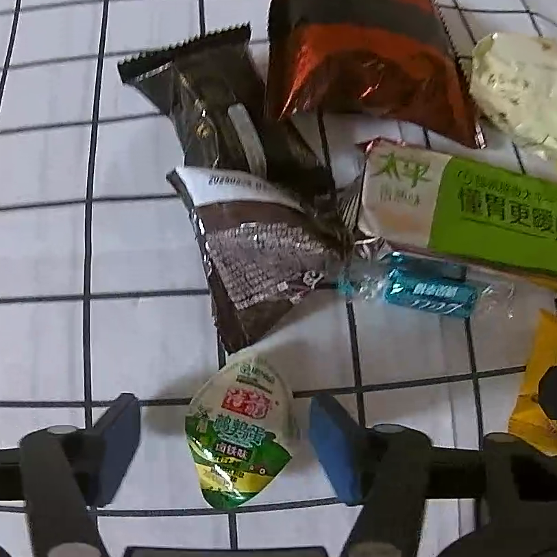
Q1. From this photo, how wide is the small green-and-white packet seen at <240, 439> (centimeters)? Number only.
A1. 3.8

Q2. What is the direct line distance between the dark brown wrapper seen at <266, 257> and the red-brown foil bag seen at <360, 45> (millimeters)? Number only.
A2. 82

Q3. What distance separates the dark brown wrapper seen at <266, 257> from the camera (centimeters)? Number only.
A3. 15.4

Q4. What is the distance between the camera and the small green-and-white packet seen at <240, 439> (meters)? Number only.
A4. 0.151

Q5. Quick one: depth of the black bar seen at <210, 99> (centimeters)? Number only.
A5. 17.1

